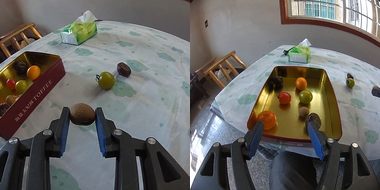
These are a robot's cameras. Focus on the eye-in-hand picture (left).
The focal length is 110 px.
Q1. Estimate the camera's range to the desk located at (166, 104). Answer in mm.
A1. The depth is 183 mm.

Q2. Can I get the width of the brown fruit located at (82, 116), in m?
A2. The brown fruit located at (82, 116): about 0.026 m.

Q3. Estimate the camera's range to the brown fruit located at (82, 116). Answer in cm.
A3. The brown fruit located at (82, 116) sits about 10.7 cm away.

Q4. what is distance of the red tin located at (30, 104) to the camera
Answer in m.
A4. Around 0.220 m.

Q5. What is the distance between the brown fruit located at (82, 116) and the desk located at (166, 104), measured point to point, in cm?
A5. Straight line: 18.8 cm.

